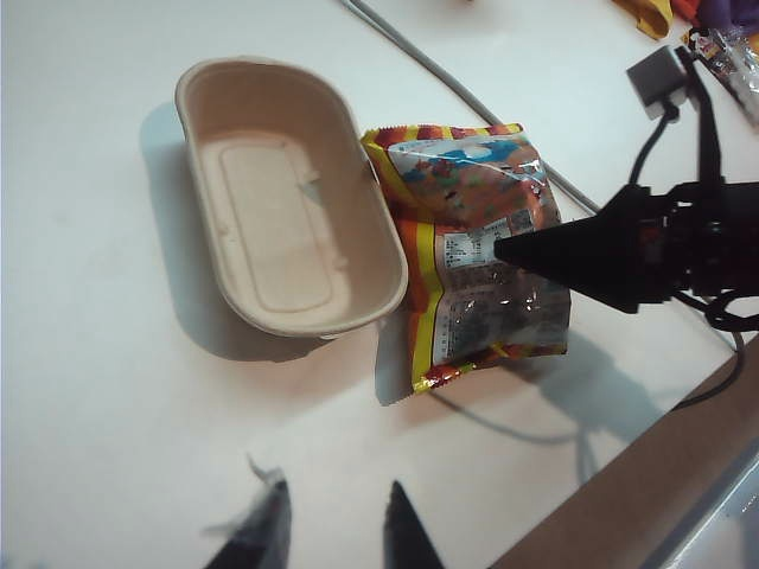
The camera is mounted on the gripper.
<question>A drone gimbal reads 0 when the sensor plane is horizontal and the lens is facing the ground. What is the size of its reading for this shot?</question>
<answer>35°</answer>
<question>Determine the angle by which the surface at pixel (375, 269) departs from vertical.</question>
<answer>21°</answer>
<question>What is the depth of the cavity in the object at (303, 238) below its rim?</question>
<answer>4.6 cm</answer>
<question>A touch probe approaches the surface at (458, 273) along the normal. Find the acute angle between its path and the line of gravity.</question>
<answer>46°</answer>
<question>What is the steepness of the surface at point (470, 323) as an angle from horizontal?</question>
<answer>37°</answer>
